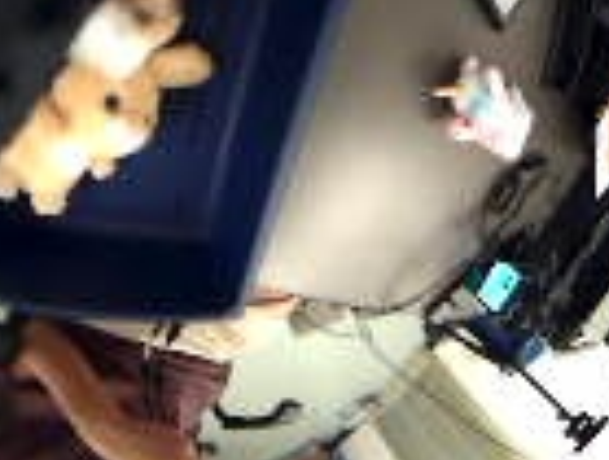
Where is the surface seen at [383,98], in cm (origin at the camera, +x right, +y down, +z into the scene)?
(7.8, -12.5, 30.0)

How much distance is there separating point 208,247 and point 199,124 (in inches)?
4.67

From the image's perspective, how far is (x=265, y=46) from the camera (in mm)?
225

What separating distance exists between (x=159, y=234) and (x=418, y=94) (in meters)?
0.29

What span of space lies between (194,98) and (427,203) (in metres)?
0.30

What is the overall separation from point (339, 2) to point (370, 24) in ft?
0.42

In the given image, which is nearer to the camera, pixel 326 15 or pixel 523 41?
pixel 326 15

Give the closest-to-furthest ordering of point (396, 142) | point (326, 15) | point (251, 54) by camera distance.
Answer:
point (326, 15), point (251, 54), point (396, 142)

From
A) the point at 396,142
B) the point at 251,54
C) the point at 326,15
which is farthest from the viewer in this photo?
the point at 396,142

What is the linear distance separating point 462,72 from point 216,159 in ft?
0.88

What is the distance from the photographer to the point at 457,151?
37.3cm

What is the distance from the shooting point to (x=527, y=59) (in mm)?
338

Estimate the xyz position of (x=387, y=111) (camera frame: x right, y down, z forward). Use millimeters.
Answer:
(84, -115, 310)

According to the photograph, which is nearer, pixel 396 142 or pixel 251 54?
pixel 251 54

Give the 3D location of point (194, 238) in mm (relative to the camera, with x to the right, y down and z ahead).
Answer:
(-103, 12, 319)

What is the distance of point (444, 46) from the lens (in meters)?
0.29

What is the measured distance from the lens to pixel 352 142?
0.32 meters

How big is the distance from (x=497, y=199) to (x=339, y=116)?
0.31 m

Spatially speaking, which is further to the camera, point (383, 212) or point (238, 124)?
point (383, 212)

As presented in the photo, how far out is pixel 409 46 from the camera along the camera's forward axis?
0.28 metres

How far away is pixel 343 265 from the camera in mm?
406

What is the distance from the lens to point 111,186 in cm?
26.5

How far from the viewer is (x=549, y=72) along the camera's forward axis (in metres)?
0.36
